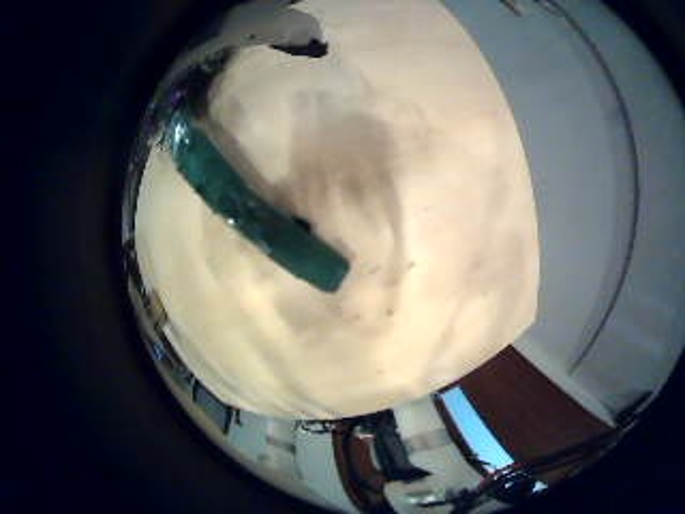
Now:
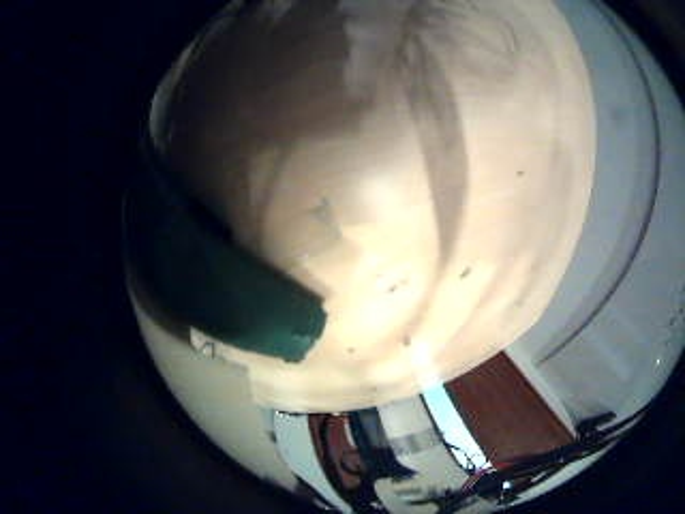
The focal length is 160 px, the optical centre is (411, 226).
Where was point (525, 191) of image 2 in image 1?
[436, 217]
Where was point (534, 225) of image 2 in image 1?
[455, 234]
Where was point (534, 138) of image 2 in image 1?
[433, 188]
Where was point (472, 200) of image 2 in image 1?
[400, 228]
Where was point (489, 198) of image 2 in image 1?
[410, 225]
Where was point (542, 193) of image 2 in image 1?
[454, 214]
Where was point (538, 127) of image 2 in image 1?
[436, 181]
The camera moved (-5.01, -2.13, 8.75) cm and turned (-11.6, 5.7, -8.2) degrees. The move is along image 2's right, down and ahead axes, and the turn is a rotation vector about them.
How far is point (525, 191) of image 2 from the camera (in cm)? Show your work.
In image 1: (436, 217)
Lens distortion: too large to triangulate
Depth by eye: about 7.6 cm
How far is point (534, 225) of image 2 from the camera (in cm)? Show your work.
In image 1: (455, 234)
Lens distortion: too large to triangulate
Depth by eye: about 9.2 cm
